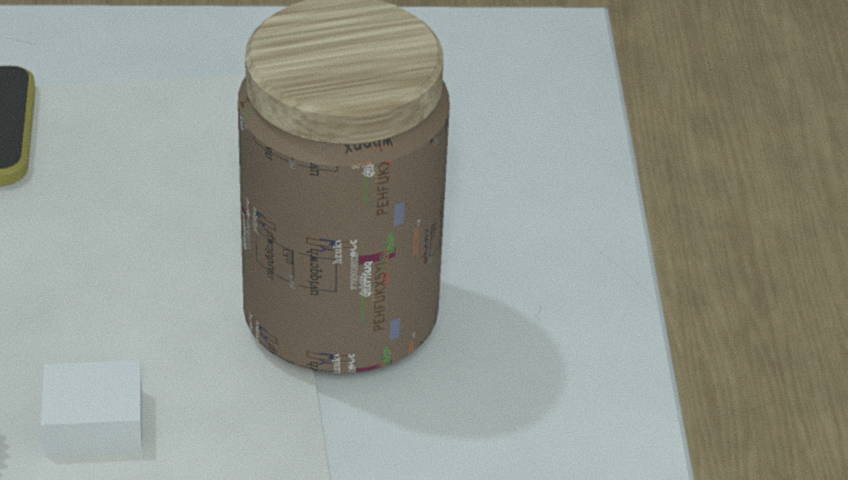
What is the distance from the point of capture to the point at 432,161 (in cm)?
69.9

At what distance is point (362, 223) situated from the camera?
69.6cm

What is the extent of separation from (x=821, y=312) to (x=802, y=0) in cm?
54.5

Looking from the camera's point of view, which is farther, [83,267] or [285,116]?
[83,267]

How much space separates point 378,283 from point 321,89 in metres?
0.08

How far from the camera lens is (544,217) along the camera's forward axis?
0.82m

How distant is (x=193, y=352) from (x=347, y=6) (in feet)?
0.45

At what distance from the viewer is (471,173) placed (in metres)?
0.84

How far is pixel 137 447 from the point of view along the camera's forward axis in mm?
716

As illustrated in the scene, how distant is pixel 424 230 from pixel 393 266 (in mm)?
16

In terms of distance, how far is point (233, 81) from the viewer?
0.87m

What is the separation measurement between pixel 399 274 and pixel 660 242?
1527 mm

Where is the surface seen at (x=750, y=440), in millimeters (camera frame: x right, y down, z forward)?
(306, 188, 2017)

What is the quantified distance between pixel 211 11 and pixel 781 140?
152.5cm

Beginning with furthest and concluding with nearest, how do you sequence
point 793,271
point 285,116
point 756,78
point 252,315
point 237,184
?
point 756,78, point 793,271, point 237,184, point 252,315, point 285,116

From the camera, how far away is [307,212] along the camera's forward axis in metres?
0.69

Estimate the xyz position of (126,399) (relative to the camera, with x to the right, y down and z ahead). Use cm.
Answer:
(-9.9, 5.3, 71.4)

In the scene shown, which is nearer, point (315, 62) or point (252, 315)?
point (315, 62)

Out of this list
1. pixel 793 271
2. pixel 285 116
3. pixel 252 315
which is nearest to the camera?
pixel 285 116

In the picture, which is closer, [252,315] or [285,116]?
[285,116]

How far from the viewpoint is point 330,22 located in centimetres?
70.3

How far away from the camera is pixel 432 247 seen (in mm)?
727

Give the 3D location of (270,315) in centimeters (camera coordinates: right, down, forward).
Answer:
(-5.2, 2.6, 73.5)
